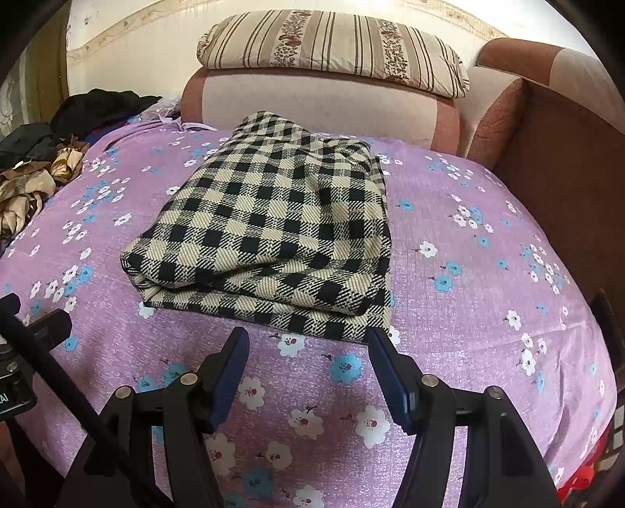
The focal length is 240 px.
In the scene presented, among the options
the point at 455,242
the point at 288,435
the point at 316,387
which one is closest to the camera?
the point at 288,435

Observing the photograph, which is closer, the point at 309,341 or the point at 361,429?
the point at 361,429

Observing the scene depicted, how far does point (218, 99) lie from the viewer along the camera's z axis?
481 mm

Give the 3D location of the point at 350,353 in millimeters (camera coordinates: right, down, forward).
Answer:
(29, 58, 155)

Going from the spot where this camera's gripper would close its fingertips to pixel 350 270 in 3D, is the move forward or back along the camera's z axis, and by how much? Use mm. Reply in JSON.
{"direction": "forward", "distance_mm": 25}

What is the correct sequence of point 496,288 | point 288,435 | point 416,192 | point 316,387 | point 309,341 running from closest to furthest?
point 288,435 < point 316,387 < point 309,341 < point 496,288 < point 416,192

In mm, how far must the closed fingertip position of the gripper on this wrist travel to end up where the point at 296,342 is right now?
33

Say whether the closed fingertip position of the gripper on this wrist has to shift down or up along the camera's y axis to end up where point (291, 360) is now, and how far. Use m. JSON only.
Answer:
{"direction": "down", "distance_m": 0.023}

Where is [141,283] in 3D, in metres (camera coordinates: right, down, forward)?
(-0.127, 0.012, 0.153)

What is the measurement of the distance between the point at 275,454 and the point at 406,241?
23.4 centimetres

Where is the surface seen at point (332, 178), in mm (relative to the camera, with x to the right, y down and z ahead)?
(19, -71, 182)

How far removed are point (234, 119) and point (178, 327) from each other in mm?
568

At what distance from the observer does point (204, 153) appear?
38.1cm

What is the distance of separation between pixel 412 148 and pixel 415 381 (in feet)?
1.858

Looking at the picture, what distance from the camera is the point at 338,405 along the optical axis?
0.130 metres

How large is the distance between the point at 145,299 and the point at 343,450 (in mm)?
179

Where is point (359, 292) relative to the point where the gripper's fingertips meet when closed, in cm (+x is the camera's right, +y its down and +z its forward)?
(2.8, -2.2, 0.7)

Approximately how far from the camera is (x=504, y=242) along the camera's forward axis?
10.56 inches

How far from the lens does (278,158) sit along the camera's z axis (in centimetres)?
21.3

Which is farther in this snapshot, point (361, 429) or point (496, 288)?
point (496, 288)

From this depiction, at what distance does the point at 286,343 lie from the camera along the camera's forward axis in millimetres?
158

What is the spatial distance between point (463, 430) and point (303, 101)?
0.653 m

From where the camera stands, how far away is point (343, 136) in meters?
0.495

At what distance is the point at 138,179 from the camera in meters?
0.313

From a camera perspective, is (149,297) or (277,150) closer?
(149,297)

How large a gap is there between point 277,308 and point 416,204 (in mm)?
255

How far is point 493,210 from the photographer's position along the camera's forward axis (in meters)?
0.333
